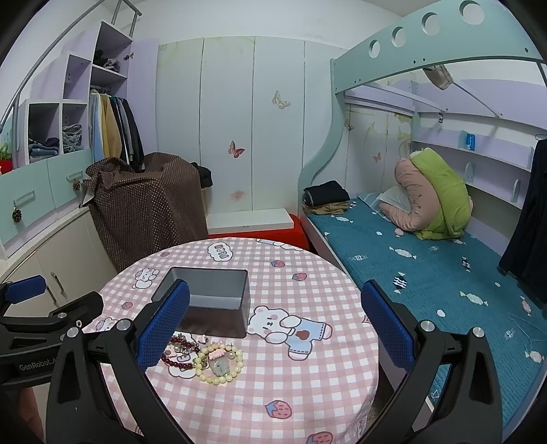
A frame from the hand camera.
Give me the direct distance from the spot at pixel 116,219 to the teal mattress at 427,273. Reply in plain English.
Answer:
Approximately 1.534 m.
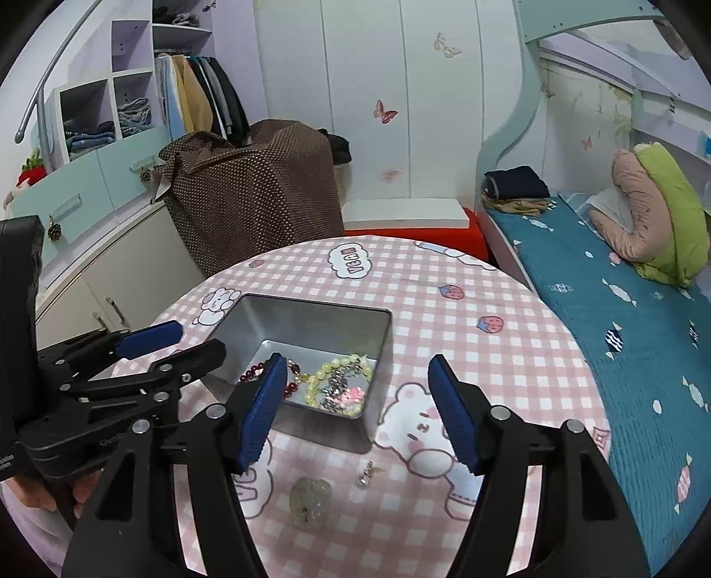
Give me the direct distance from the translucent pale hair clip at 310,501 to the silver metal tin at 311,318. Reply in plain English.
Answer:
Approximately 0.154 m.
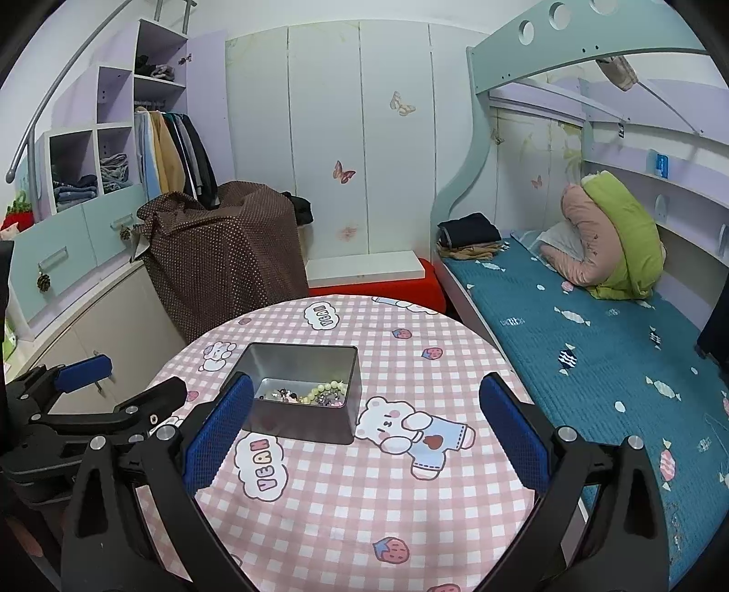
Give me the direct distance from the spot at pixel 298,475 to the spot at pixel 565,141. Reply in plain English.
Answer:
Approximately 2.114 m.
